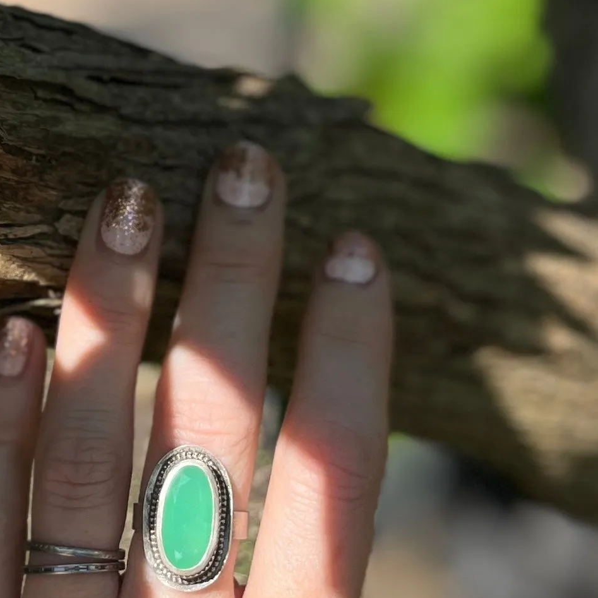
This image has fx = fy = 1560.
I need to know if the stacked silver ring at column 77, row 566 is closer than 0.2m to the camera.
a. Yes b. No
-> b
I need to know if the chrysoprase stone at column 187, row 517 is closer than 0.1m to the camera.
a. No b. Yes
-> a
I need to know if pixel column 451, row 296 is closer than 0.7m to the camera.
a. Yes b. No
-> a
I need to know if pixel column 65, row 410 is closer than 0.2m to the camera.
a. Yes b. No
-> b
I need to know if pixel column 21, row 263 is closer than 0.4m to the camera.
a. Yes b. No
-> a
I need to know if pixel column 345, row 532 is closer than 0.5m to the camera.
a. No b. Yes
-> b
